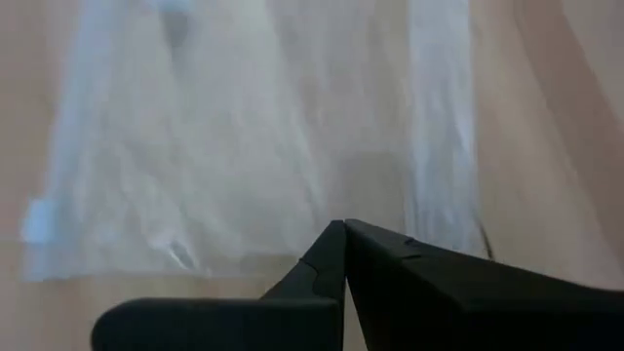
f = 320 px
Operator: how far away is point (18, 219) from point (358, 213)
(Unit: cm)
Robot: 12.1
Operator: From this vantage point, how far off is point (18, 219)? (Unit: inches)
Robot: 4.3
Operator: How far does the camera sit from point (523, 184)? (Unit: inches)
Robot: 5.0
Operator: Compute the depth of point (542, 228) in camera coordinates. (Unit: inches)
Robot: 4.9
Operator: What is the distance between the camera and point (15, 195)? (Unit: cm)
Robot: 11.2
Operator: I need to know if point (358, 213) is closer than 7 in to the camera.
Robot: Yes.
